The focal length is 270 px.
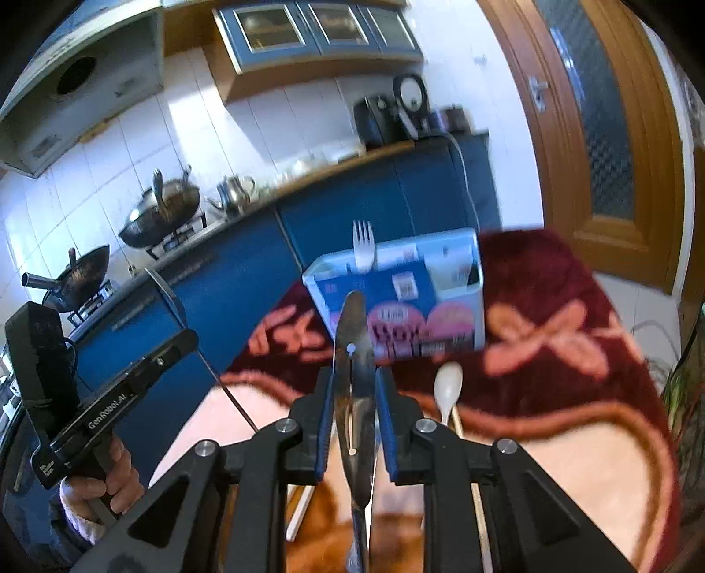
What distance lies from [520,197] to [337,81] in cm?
121.0

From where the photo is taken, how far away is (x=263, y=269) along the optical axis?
0.714 meters

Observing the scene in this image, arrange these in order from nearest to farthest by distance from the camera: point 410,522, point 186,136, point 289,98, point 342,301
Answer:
point 410,522 < point 342,301 < point 186,136 < point 289,98

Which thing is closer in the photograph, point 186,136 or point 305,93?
point 186,136

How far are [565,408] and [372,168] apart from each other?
86.4cm

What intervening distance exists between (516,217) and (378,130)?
36.43 inches

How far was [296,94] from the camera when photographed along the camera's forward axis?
1030 mm

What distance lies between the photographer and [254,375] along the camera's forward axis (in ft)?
1.225

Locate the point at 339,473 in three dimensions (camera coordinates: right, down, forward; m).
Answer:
(-0.013, 0.149, 0.209)

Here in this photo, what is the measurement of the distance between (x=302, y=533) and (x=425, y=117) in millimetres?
1574

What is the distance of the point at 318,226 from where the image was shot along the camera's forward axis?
775mm

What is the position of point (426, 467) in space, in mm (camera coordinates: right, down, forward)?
(21, 46, 65)

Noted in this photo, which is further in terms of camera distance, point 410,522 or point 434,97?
point 434,97

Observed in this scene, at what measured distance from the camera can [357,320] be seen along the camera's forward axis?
14.1 cm

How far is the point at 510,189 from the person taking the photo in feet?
4.084

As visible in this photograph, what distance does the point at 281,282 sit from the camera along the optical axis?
755 mm

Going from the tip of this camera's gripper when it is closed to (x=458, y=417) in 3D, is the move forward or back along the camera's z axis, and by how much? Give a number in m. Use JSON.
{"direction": "forward", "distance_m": 0.082}

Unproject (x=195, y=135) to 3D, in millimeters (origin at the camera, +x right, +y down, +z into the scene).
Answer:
(-685, -744, 853)

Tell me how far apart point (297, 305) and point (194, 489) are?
0.474 metres

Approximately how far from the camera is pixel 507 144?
1.080m

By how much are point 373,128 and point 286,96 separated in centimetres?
48.0

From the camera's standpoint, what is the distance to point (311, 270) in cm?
32.4

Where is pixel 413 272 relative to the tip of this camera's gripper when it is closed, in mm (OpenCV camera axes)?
(54, -67, 112)

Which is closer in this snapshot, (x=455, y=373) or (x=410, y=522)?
(x=410, y=522)

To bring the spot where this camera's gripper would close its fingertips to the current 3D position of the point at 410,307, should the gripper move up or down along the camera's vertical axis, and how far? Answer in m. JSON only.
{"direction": "up", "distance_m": 0.035}

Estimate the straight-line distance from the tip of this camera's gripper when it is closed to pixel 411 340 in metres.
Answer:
0.170

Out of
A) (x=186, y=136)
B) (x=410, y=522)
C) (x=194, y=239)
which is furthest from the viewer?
(x=186, y=136)
